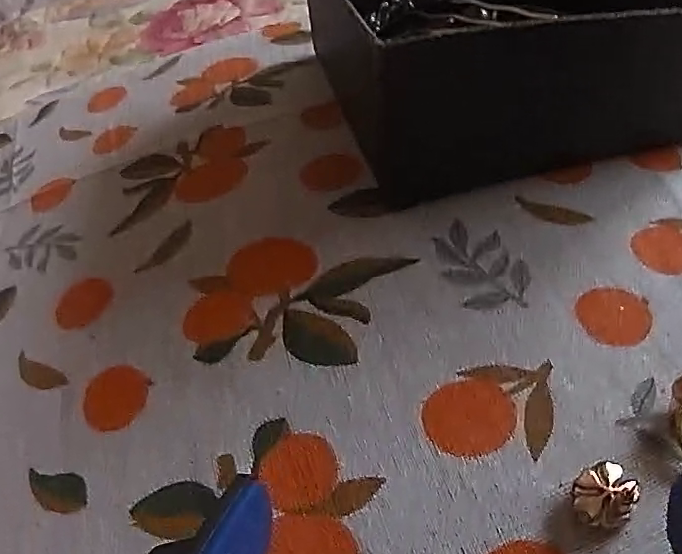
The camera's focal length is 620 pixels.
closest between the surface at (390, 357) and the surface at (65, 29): surface at (390, 357)
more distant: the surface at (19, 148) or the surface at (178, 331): surface at (19, 148)
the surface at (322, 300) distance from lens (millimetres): 170
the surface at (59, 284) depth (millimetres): 194
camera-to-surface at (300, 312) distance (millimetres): 169
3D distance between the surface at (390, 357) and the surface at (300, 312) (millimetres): 30
